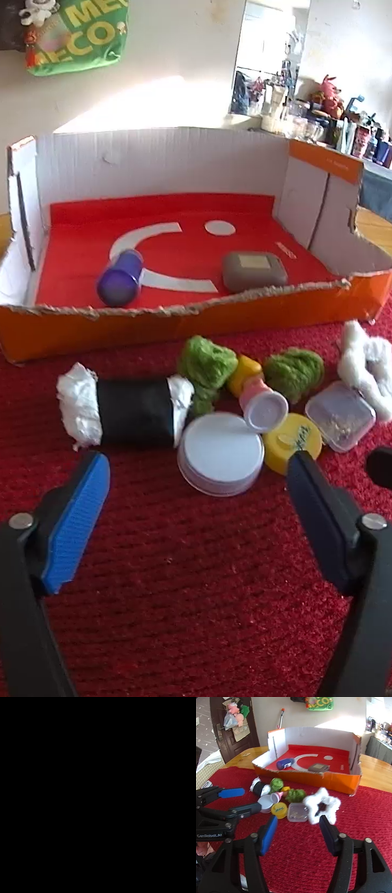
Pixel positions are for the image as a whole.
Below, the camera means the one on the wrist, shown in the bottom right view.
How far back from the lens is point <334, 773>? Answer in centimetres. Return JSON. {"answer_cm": 14.3}
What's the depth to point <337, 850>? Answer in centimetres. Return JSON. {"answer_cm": 6.1}
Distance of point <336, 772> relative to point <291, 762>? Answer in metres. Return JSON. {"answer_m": 0.132}
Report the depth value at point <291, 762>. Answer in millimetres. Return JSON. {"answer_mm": 263}
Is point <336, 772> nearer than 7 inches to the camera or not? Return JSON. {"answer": false}
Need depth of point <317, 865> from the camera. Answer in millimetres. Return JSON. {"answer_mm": 99}
